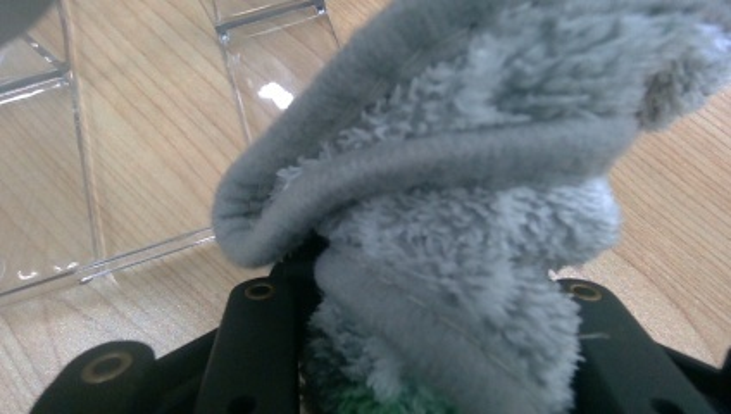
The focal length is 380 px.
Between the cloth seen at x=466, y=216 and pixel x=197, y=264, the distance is 4 in.
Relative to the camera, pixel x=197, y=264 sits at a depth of 5 in.
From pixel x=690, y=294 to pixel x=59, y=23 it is 10 in.
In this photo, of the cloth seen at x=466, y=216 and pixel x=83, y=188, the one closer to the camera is the cloth seen at x=466, y=216.
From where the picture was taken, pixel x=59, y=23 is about 6 in away.
